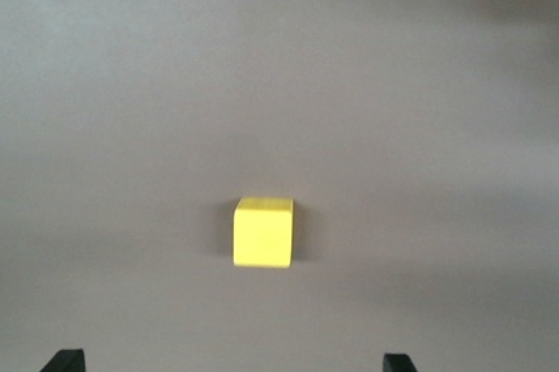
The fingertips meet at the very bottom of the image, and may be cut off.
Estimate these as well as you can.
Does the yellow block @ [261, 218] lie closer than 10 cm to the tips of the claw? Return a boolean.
False

